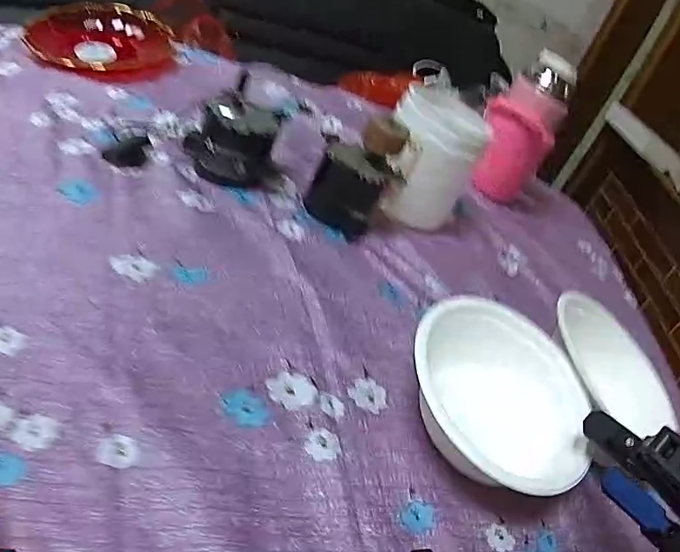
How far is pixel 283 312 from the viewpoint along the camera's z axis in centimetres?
32.7

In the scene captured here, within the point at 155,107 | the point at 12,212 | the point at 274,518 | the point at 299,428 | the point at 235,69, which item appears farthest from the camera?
the point at 235,69

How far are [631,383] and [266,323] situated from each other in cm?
32.2

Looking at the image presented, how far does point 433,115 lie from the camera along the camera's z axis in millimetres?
434

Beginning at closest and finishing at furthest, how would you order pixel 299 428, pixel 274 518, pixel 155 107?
pixel 274 518 → pixel 299 428 → pixel 155 107

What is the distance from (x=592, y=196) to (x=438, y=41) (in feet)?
1.942

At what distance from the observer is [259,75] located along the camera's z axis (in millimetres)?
603

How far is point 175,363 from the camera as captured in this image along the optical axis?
0.879 feet

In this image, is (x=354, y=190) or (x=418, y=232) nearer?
(x=354, y=190)

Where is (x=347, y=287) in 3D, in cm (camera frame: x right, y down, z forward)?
(0.5, 0.8, 37.3)

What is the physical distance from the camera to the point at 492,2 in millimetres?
1604

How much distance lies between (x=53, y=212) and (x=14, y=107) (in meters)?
0.167

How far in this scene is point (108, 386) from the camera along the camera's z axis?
24.0 cm

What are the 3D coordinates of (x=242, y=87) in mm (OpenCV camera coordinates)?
(-66, -145, 392)

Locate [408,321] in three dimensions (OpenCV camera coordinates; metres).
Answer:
(0.048, 0.030, 0.376)

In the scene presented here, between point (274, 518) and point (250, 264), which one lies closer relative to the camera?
point (274, 518)

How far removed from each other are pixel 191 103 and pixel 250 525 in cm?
40.1

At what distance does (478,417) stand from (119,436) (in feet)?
0.729

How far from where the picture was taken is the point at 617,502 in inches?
11.79

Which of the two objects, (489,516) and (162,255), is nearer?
(489,516)

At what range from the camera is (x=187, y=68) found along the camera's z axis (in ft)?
1.829

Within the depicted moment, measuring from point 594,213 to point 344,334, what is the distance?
1.297 m

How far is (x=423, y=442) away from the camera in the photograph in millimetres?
302
